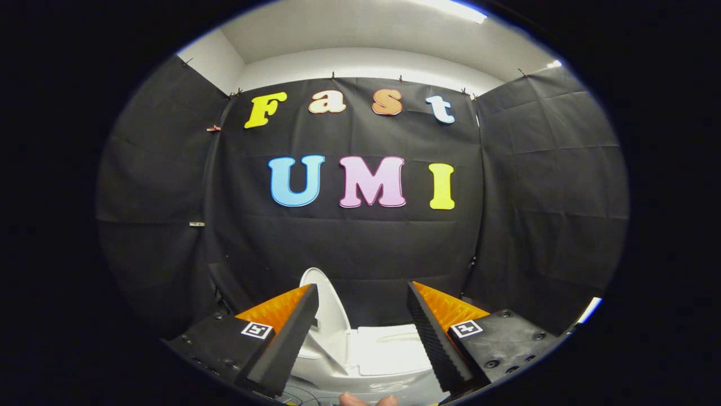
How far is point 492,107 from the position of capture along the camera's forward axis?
0.887m

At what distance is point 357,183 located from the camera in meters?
1.013

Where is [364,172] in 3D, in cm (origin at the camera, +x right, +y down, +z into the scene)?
(-0.6, -21.8, 101.5)

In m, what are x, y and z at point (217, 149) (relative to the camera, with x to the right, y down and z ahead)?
(-1.124, -0.491, 0.946)

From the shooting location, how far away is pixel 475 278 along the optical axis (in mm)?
1021

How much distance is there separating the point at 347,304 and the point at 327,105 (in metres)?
1.511

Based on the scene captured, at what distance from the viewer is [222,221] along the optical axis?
3.064ft

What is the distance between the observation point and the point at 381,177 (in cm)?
101.8

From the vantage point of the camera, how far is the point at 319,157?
1.004 meters

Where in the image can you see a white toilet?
[360,367]

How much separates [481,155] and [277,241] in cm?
151.5

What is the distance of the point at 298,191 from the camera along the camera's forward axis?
997 millimetres

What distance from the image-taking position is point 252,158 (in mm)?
972

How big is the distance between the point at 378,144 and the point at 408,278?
37.90 inches

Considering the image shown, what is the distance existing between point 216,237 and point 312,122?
43.32 inches
